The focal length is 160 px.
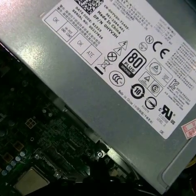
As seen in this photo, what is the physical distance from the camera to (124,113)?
0.07 m

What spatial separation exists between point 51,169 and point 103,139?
156mm

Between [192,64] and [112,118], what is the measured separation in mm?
48

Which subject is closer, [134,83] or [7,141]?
[134,83]

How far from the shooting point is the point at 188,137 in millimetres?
78

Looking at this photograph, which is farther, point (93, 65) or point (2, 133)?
point (2, 133)

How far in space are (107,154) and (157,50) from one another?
0.564 feet

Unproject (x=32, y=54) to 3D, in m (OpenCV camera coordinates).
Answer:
(-0.028, -0.018, 0.068)

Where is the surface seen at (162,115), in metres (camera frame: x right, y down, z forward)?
(0.030, 0.008, 0.077)

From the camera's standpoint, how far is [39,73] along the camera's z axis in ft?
0.22

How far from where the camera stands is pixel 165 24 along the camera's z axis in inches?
3.14

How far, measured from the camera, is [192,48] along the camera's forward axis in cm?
8.2

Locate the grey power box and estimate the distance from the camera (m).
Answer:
(120, 81), 0.074 m

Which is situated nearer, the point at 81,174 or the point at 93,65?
the point at 93,65

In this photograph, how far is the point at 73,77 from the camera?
7.0 centimetres

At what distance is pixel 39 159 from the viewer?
195 millimetres

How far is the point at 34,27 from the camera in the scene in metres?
0.07
